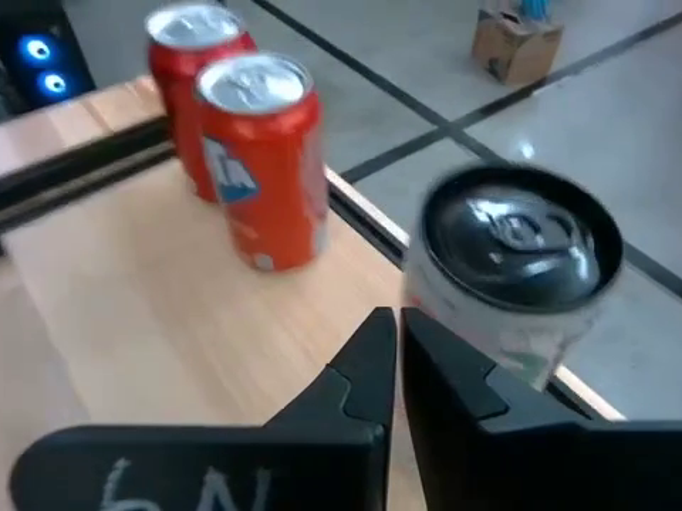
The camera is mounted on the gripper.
- Roughly how far is the point at <647, 40> from the point at <509, 53> in the actual scene?
- around 99.0 cm
- Roughly how far is the point at <81, 163> from the point at <230, 223> in the actual scene?
- around 22.8 cm
- Roughly how far is the point at <353, 324> from the point at <311, 203> in the actual scene?
- around 7.7 cm
- depth from camera for the point at <311, 203>
- around 27.0 cm
